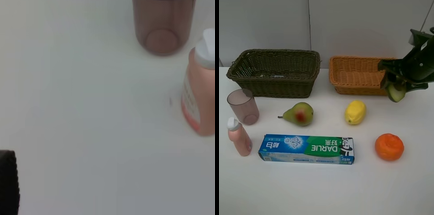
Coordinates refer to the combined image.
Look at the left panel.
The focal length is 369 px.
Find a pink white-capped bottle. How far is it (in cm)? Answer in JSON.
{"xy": [207, 88], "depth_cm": 25.5}
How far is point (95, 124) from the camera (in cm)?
31.9
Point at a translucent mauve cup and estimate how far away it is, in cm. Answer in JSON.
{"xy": [164, 5], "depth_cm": 29.6}
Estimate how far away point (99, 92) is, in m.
0.337
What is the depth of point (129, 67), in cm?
35.2
